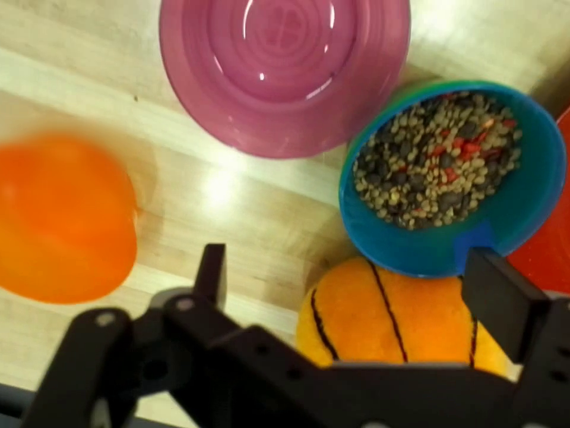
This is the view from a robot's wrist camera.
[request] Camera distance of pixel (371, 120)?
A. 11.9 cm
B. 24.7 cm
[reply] B.
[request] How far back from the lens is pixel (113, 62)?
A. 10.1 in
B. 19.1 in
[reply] A.
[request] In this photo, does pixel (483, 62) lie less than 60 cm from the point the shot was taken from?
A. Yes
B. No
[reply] A.
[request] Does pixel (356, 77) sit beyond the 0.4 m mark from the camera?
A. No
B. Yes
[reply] A.
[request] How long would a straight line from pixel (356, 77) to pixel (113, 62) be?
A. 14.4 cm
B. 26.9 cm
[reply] A.
